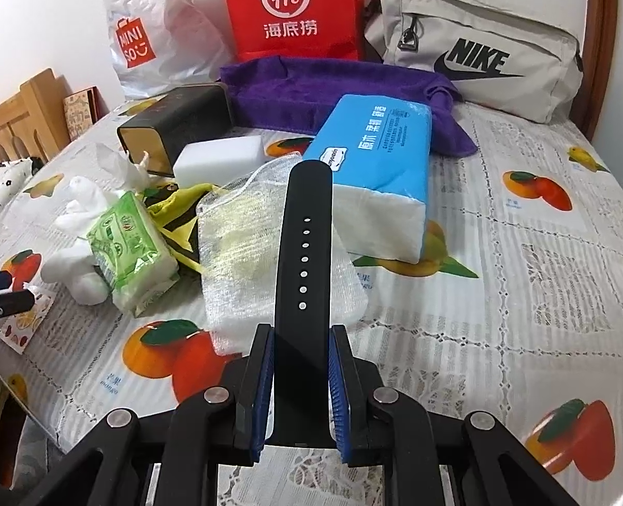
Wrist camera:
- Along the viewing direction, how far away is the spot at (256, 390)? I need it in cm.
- ~7.8 cm.
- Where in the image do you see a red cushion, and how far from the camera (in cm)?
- Not in frame.
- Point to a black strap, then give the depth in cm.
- (302, 263), 12.0 cm
